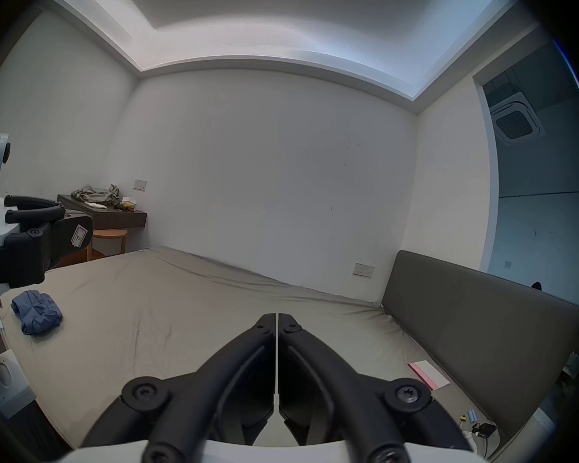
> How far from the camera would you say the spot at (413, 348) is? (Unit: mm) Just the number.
786
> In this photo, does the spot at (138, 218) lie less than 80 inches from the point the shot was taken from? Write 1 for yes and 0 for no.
1
